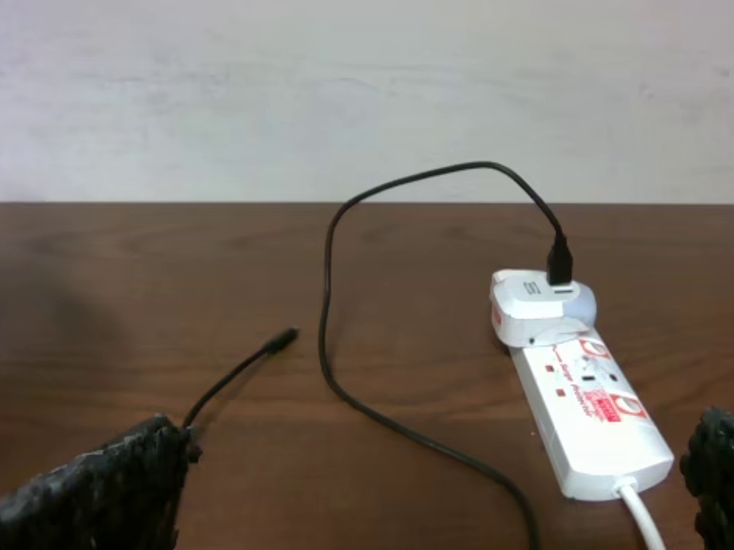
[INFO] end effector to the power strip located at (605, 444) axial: 14.1 cm.
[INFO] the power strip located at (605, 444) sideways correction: 9.7 cm to the right.
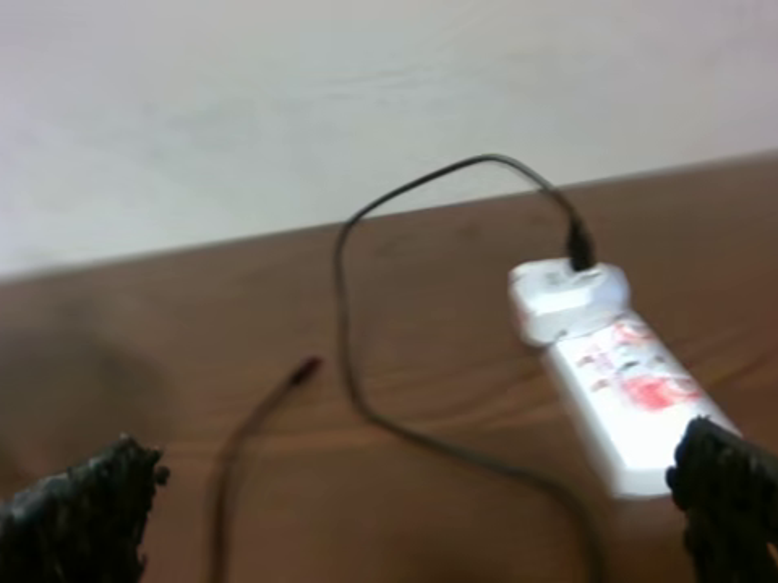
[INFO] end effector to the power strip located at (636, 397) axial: 16.3 cm.
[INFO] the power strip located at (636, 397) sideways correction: 12.8 cm to the right.
